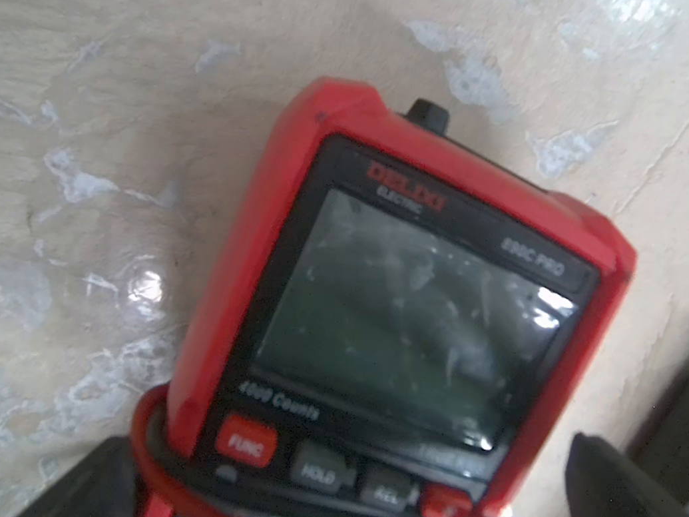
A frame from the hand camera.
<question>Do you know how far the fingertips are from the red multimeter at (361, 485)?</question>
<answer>9 mm</answer>
